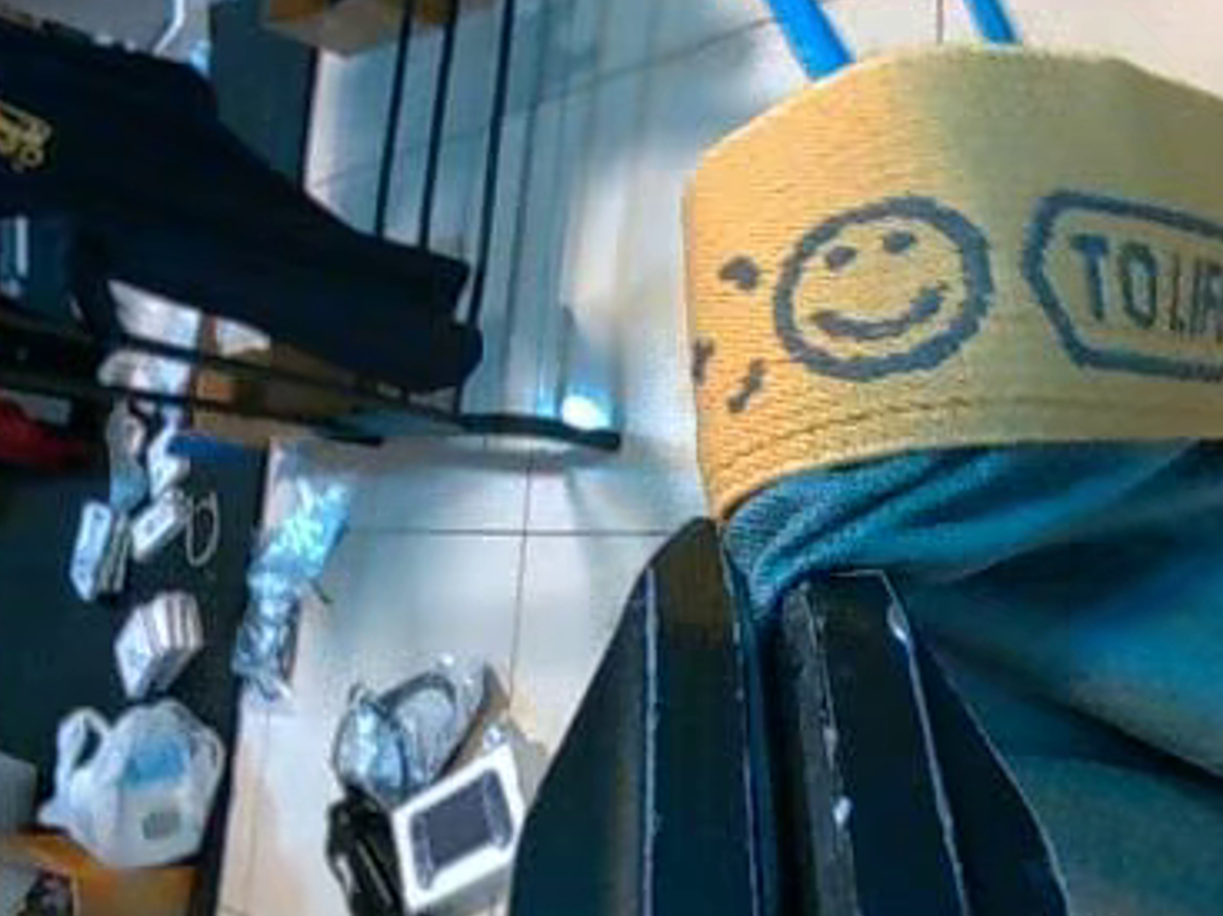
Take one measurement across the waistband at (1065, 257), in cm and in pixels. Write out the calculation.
Actual size ≈ 3.1 cm
Edge pixels: (1043, 54), (1086, 441)
Size in the image = √((1086 - 1043)² + (441 - 54)²) = 389 px
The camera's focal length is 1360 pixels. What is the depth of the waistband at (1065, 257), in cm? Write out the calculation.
Depth = focal length · actual size / size in the image = 1360 · 3.1 / 389 = 10.8 cm
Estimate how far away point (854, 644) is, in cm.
8.5
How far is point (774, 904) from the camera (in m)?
0.073
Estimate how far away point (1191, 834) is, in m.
0.115
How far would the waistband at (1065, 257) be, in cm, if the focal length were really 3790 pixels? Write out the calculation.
Depth = focal length · actual size / size in the image = 3790 · 3.1 / 389 = 30.2 cm
